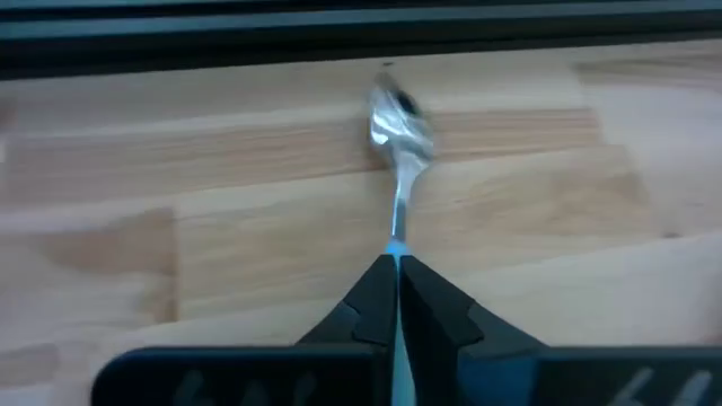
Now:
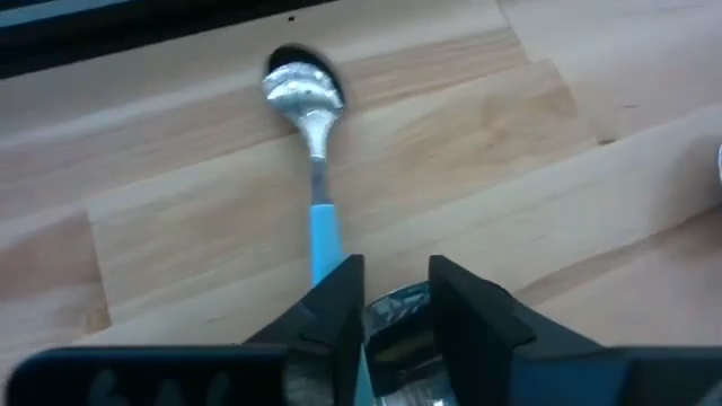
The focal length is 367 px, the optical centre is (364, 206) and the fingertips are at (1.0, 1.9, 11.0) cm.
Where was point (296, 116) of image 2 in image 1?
[387, 156]
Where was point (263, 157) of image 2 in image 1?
[349, 187]
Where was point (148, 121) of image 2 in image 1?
[245, 133]
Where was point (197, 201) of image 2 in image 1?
[281, 217]
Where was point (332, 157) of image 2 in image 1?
[413, 200]
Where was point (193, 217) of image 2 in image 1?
[273, 231]
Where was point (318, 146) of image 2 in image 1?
[405, 187]
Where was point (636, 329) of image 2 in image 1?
out of view
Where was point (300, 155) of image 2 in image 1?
[387, 192]
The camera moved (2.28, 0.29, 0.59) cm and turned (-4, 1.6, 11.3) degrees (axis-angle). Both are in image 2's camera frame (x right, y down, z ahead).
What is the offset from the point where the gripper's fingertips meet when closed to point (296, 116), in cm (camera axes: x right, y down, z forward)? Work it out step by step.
In image 1: (387, 156)
Lens distortion: small
Corrected for the turn = (387, 156) rotated by (4, -1.6, -11.3) degrees = (364, 127)
Shift in x = 364 - 296 = 68 px
Pixels from centre = 364 - 364 = 0 px
Depth = (focal length * move right - pixels from centre * move ahead) / shift = (367 * 2.28 - 0 * 0.59) / 68 = (836.76 - 0) / 68 = 836.76 / 68 = 12.3 cm
Right of the camera = (x - centre x) * depth / focal length = (296 - 364) * 12.3 / 367 = -2.3 cm
Down from the camera = (y - centre y) * depth / focal length = (116 - 206) * 12.3 / 367 = -3.0 cm
Offset = (right, down, depth) - fingertips = (-2.3, -3.0, 12.3) - (1.0, 1.9, 11.0) = (-3.3, -4.9, 1.3) cm
Between the fingers? no
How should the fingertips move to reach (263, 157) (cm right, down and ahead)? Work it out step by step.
In image 1: (349, 187)
Lens distortion: small
Corrected for the turn = (349, 187) rotated by (4, -1.6, -11.3) degrees = (333, 166)
Shift in x = 333 - 263 = 70 px
Pixels from centre = 333 - 364 = -31 px
Depth = (focal length * move right - pixels from centre * move ahead) / shift = (367 * 2.28 - (-31) * 0.59) / 70 = (836.76 - (-18.29)) / 70 = 855.05 / 70 = 12.2 cm
Right of the camera = (x - centre x) * depth / focal length = (263 - 364) * 12.2 / 367 = -3.4 cm
Down from the camera = (y - centre y) * depth / focal length = (157 - 206) * 12.2 / 367 = -1.6 cm
Offset = (right, down, depth) - fingertips = (-3.4, -1.6, 12.2) - (1.0, 1.9, 11.0) = (-4.4, -3.5, 1.2) cm
Between the fingers? no
